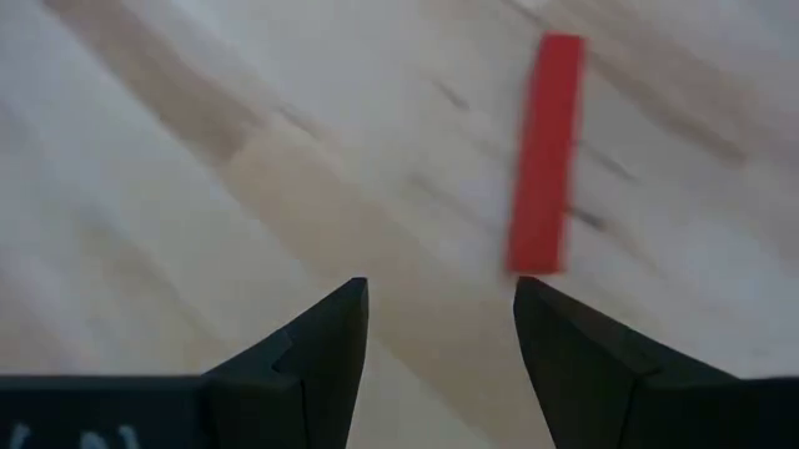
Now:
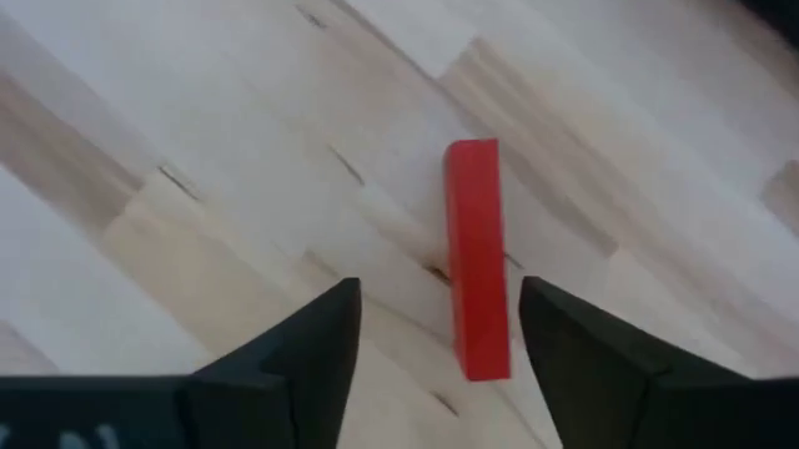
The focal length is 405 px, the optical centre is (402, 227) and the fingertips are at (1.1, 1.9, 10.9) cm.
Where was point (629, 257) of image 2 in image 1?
[760, 165]
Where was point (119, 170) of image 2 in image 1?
[240, 107]
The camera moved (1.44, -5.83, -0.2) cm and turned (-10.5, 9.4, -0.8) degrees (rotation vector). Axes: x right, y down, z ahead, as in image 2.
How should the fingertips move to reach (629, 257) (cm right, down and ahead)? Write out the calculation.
Match in image 1: (760, 165)
Lens distortion: small
With the camera's turn undone = (760, 165) rotated by (10.5, -9.4, 0.8) degrees = (669, 103)
Shift in y = 103 - 257 = -154 px
Pixels from centre = 103 - 227 = -124 px
Depth = (focal length * move down - pixels from centre * move ahead) / shift = (405 * (-5.83) - (-124) * (-0.2)) / (-154) = (-2361.15 - 24.8) / (-154) = -2385.95 / (-154) = 15.5 cm
Right of the camera = (x - centre x) * depth / focal length = (629 - 402) * 15.5 / 405 = 8.7 cm
Down from the camera = (y - centre y) * depth / focal length = (257 - 227) * 15.5 / 405 = 1.1 cm
From the fingertips = (right, down, depth) - fingertips = (8.7, 1.1, 15.5) - (1.1, 1.9, 10.9) = (7.6, -0.8, 4.6) cm
If I closed now, would that point be between the fingertips? no
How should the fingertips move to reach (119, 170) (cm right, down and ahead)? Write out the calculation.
Match in image 1: (240, 107)
Lens distortion: small
With the camera's turn undone = (240, 107) rotated by (10.5, -9.4, 0.8) degrees = (142, 2)
Shift in y = 2 - 170 = -168 px
Pixels from centre = 2 - 227 = -225 px
Depth = (focal length * move down - pixels from centre * move ahead) / shift = (405 * (-5.83) - (-225) * (-0.2)) / (-168) = (-2361.15 - 45) / (-168) = -2406.15 / (-168) = 14.3 cm
Right of the camera = (x - centre x) * depth / focal length = (119 - 402) * 14.3 / 405 = -10.0 cm
Down from the camera = (y - centre y) * depth / focal length = (170 - 227) * 14.3 / 405 = -2.0 cm
From the fingertips = (right, down, depth) - fingertips = (-10.0, -2.0, 14.3) - (1.1, 1.9, 10.9) = (-11.1, -3.9, 3.4) cm
If I closed now, would that point be between the fingertips? no
